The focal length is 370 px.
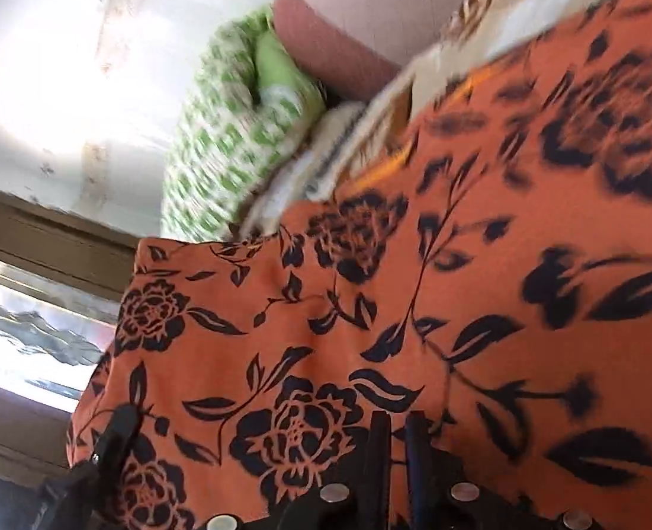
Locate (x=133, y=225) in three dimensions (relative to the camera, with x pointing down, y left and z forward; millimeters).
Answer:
(-156, 665, 1140)

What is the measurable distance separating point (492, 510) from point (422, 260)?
0.384 feet

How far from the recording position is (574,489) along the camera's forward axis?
6.7cm

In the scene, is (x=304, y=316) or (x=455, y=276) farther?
(x=304, y=316)

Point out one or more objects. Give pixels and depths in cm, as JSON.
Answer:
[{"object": "orange cloth", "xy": [503, 321], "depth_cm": 11.2}]

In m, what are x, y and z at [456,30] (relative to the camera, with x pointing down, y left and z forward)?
(-0.244, -0.116, 0.300)

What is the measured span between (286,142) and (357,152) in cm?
12.7

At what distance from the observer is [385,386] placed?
5.53 inches

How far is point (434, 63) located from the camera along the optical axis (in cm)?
30.5

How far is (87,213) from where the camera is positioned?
1070mm

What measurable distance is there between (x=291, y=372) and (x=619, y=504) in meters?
0.14

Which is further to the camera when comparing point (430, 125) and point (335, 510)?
point (430, 125)

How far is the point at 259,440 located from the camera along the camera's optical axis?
0.455 ft

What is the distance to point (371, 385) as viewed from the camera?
145mm

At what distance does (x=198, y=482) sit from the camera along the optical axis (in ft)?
0.42

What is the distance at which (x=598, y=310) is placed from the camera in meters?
0.08

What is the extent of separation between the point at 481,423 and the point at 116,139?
3.916 feet

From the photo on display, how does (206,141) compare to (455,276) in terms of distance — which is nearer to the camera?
(455,276)
